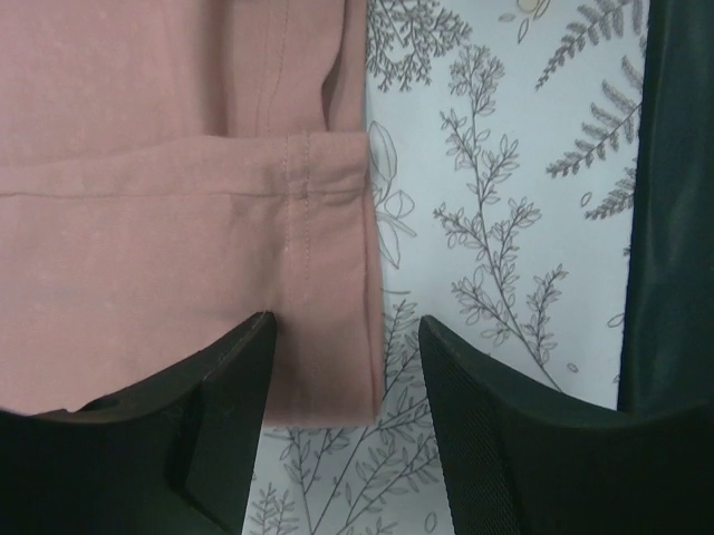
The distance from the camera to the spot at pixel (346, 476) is one hundred fifty-eight millimetres.
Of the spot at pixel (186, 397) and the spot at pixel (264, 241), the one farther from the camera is the spot at pixel (264, 241).
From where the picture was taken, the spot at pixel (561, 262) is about one hundred forty-seven millimetres away.
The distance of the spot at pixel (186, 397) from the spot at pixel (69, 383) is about one hundred seven millimetres.
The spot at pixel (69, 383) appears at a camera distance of one hundred fifty-five millimetres.
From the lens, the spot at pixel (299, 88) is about one hundred forty-eight millimetres away.
